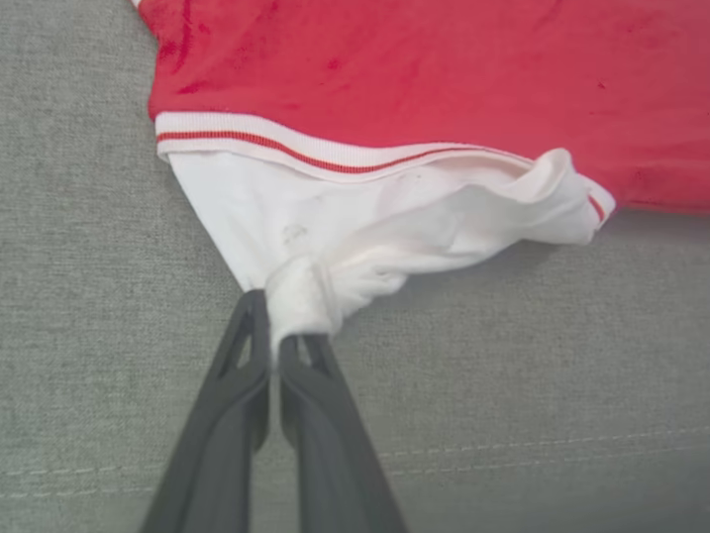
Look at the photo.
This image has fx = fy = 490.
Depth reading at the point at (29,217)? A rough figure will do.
About 15 cm
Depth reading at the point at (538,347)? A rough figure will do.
About 19 cm
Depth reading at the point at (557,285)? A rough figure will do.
About 21 cm
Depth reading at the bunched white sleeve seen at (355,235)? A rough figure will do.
About 16 cm
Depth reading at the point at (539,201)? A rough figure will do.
About 17 cm
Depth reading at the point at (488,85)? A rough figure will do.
About 23 cm
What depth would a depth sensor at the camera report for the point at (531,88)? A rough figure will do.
About 24 cm
